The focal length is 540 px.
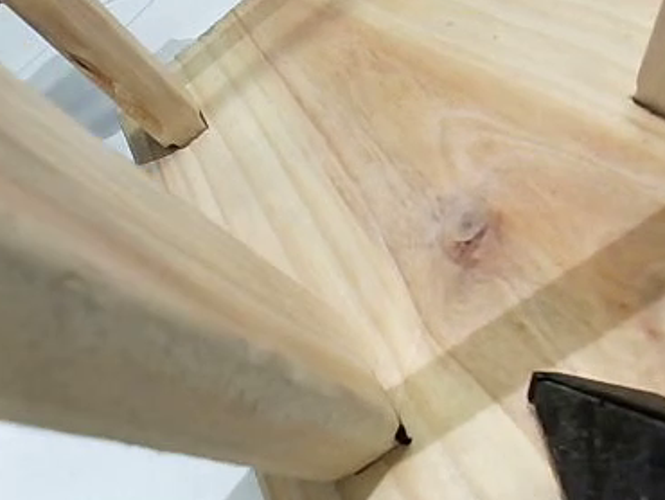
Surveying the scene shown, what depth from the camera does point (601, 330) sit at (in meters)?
0.103

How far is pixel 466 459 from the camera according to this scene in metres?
0.094

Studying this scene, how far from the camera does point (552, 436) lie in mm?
89

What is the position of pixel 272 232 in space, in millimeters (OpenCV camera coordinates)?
(-17, -5, 156)

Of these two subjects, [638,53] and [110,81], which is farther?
[110,81]

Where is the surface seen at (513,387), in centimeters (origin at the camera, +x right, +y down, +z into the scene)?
(3.3, 2.5, 10.1)

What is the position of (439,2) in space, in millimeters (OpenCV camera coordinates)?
(33, -77, 195)

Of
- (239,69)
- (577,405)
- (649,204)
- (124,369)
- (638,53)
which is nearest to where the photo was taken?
(124,369)

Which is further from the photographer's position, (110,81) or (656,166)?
(110,81)

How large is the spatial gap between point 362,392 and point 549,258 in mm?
49

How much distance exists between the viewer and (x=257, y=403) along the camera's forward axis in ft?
0.248

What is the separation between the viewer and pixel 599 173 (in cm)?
12.5

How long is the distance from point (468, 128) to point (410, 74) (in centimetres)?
3.5

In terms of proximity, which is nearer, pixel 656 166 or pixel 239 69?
pixel 656 166

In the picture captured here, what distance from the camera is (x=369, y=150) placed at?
0.530ft

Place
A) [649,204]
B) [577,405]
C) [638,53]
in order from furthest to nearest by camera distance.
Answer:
[638,53]
[649,204]
[577,405]

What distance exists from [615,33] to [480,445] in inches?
4.32

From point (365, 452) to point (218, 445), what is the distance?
2.9 cm

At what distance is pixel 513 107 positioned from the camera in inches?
5.87

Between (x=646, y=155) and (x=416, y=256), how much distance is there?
0.049m

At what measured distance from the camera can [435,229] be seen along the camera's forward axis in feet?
0.435

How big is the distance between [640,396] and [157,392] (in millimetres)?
64

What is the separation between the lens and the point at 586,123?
13.6cm
